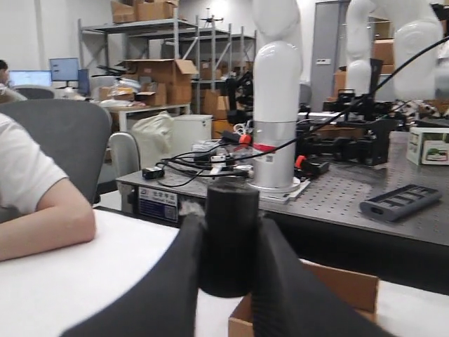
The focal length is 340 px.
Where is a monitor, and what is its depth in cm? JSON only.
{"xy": [63, 68], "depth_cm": 429.3}
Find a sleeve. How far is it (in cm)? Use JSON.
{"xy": [29, 173], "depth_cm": 65.5}
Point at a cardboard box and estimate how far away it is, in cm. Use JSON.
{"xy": [173, 73], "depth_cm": 372.7}
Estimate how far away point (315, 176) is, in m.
0.87
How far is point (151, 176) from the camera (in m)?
0.86
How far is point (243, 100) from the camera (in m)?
1.30
